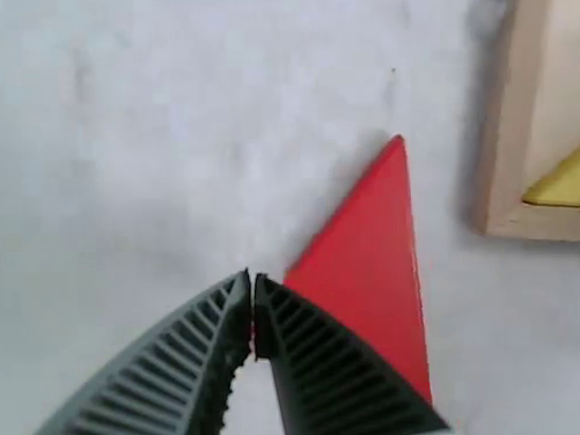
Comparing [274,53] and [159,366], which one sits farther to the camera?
[274,53]

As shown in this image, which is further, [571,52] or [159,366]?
[571,52]

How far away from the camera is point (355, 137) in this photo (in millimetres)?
142

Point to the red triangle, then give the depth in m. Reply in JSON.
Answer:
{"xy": [367, 260], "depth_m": 0.140}

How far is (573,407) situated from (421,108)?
9.8cm

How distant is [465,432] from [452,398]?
0.036ft

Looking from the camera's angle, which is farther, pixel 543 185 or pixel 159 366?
pixel 543 185

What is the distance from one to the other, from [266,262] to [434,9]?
82mm

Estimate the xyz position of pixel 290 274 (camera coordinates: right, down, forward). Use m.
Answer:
(0.000, 0.016, 0.144)

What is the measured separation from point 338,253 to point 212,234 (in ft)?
0.114

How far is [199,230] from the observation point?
14.3 centimetres

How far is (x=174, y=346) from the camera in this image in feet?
0.329

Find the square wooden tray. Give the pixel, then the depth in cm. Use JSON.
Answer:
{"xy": [504, 93], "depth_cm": 13.9}

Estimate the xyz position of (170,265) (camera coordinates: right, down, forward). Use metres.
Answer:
(-0.033, 0.013, 0.144)

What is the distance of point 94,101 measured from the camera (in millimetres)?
137

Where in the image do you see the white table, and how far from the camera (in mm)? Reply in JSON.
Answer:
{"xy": [85, 93], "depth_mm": 137}

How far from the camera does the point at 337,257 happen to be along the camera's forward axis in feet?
0.459

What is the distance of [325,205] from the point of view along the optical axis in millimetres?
144

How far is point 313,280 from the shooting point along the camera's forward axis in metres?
0.141

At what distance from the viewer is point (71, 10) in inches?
5.25
